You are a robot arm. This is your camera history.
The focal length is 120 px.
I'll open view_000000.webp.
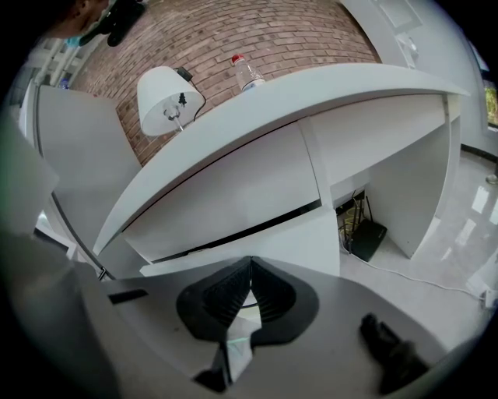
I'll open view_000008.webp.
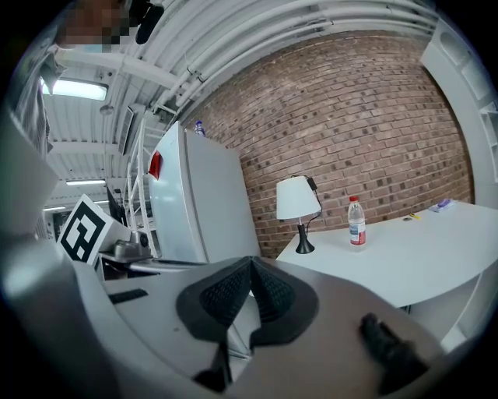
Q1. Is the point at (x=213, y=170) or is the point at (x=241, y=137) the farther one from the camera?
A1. The point at (x=241, y=137) is more distant.

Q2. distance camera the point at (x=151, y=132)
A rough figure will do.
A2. Approximately 151 cm.

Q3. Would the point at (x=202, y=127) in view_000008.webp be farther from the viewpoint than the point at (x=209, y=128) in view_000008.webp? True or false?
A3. False.

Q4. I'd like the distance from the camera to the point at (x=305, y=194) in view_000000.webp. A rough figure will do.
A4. About 11 cm.

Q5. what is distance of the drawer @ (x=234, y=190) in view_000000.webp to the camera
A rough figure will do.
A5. Close to 11 cm.

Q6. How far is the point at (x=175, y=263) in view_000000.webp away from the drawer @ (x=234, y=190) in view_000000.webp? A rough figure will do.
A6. roughly 13 cm

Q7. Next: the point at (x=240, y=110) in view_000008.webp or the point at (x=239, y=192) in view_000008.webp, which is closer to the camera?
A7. The point at (x=239, y=192) in view_000008.webp, it seems.

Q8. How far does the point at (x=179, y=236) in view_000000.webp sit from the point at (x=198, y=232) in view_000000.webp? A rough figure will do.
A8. About 3 cm apart.

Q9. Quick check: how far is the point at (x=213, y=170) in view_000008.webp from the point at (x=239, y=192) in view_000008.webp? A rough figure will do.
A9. Just about 27 cm.

